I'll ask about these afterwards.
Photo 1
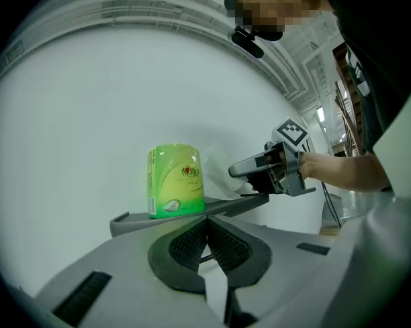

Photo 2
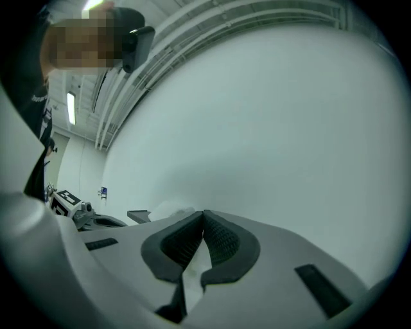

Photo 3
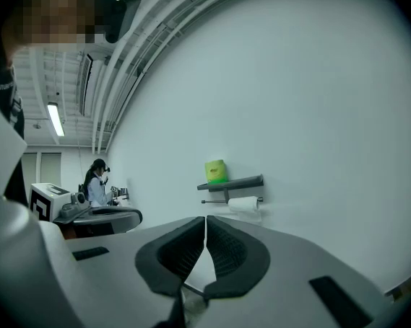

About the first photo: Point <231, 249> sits 6.3 centimeters from the camera.
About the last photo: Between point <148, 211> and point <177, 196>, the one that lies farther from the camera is point <148, 211>.
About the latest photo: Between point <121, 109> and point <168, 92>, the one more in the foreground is point <168, 92>.
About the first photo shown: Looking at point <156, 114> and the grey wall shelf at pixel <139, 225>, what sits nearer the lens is the grey wall shelf at pixel <139, 225>.
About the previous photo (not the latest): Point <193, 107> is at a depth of 39.7 centimeters.
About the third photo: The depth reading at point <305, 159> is 33.4 centimeters.
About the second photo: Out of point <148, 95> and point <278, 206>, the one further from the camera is point <148, 95>.
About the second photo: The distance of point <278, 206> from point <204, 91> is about 50.0 centimeters.
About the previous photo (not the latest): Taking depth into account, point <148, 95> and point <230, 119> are 150.1 centimeters apart.
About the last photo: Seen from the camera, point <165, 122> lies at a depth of 85.2 centimeters.
